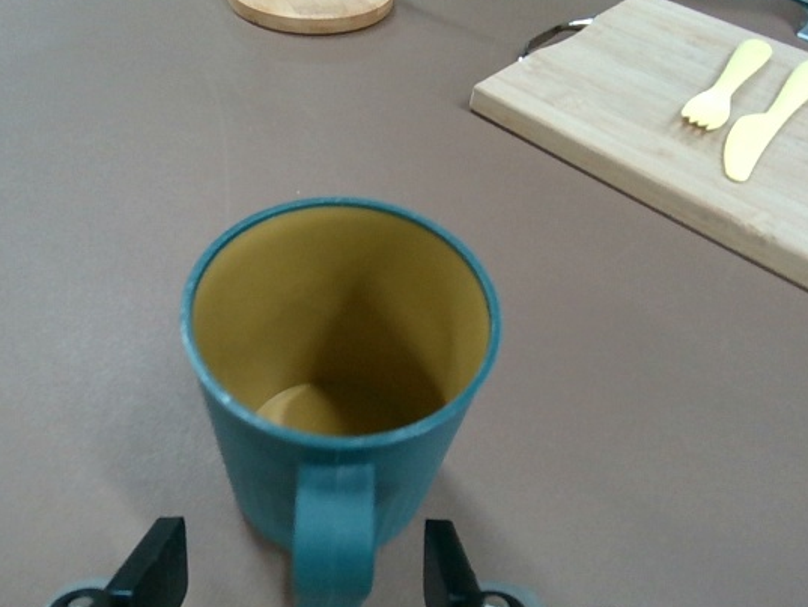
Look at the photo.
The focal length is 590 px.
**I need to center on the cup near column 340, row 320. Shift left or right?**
right

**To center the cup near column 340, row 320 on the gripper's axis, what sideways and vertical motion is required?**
right by 0.4 inches, up by 2.6 inches

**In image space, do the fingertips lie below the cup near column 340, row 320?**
yes

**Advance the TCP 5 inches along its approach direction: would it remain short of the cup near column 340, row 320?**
no

